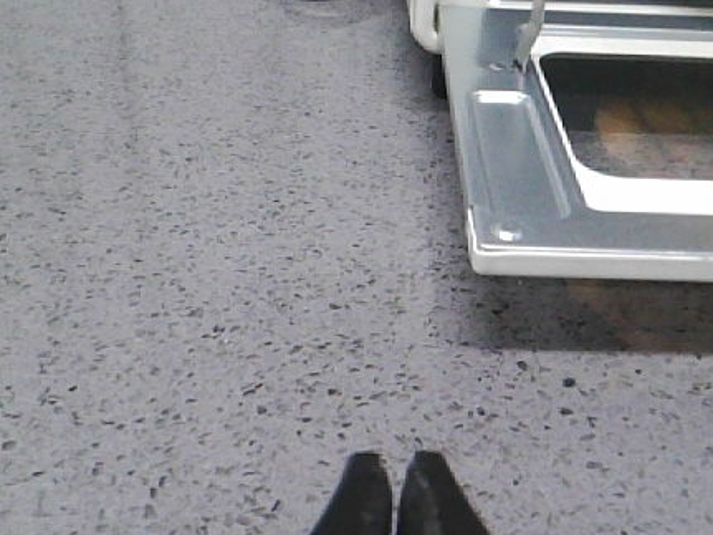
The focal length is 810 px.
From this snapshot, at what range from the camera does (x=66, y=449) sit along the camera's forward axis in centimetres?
18.3

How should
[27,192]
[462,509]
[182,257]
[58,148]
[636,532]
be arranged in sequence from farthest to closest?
1. [58,148]
2. [27,192]
3. [182,257]
4. [636,532]
5. [462,509]

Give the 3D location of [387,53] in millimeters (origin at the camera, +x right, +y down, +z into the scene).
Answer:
(15, -103, 396)

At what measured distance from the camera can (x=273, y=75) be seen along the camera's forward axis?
0.372m

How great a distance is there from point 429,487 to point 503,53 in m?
0.211

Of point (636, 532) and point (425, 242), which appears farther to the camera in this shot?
point (425, 242)

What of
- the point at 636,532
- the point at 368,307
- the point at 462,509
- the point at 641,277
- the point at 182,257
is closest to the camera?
the point at 462,509

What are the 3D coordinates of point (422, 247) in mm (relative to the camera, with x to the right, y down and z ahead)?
(21, -6, 251)

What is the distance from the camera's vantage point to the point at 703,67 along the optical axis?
0.318 m

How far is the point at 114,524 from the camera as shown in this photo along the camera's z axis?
0.166 m

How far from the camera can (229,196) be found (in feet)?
0.910

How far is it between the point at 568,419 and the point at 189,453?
0.087m

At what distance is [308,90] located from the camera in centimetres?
35.7

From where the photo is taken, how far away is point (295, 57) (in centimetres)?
39.1

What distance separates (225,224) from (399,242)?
0.056 meters

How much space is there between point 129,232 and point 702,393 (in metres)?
0.172

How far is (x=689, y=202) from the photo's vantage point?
0.206 meters

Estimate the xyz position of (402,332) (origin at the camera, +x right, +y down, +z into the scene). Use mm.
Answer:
(12, 17, 217)

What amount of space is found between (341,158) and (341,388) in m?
0.125

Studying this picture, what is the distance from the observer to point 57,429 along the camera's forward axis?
0.617ft

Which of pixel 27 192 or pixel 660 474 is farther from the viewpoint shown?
pixel 27 192

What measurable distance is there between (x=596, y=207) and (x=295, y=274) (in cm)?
8.8

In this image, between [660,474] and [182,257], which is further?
[182,257]
